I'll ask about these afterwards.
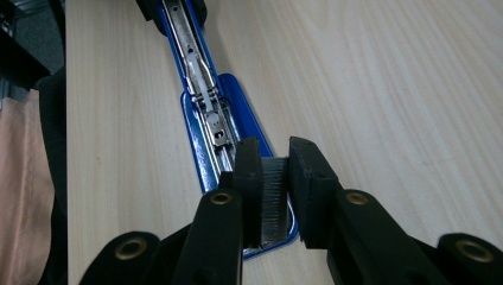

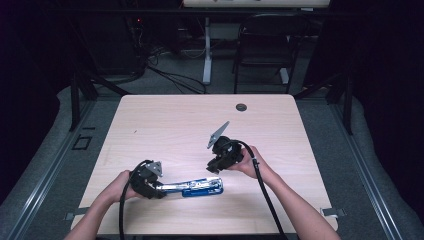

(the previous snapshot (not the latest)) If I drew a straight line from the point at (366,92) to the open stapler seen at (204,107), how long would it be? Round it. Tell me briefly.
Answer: About 12cm apart.
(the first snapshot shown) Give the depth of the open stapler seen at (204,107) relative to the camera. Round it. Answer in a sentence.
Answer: It's 17cm away.
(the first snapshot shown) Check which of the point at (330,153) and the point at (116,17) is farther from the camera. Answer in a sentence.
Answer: That would be the point at (116,17).
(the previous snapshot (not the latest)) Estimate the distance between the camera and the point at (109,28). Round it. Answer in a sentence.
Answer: That's 25cm.
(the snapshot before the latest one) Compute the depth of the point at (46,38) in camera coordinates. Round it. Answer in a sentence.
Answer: I'd estimate 121cm.
